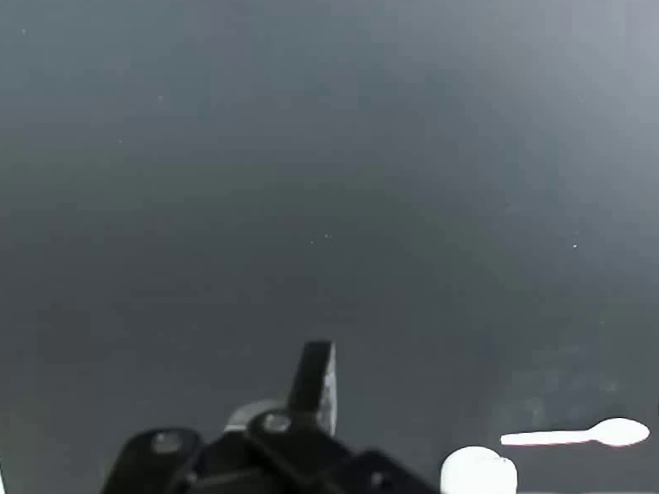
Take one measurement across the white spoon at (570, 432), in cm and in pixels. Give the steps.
Physical span: about 12.9 cm
Endpoints: (524, 432), (649, 432)
Span in the image = 649 - 524 = 125 px
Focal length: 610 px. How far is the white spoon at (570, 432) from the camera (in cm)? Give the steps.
Distance = focal length * physical span / span in the image = 610 * 12.9 / 125 = 63.0 cm
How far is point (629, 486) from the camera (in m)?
0.67
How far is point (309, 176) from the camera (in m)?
0.53
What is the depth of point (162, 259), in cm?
57.0
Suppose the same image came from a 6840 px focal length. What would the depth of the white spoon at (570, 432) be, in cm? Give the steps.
Distance = focal length * physical span / span in the image = 6840 * 12.9 / 125 = 705.9 cm
